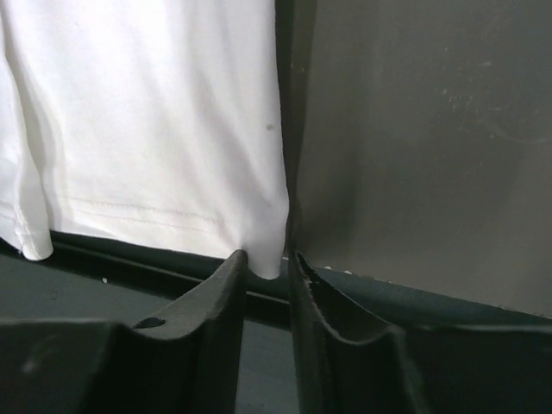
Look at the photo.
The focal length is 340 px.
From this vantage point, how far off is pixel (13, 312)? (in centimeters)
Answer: approx. 22.6 centimeters
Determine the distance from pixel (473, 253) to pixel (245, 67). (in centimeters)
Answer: approx. 10.9 centimeters
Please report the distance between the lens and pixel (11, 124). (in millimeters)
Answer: approx. 143 millimeters
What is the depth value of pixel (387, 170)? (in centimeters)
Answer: approx. 12.3 centimeters
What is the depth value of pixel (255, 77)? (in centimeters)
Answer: approx. 11.6 centimeters
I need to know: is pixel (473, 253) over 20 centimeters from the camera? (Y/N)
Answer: N
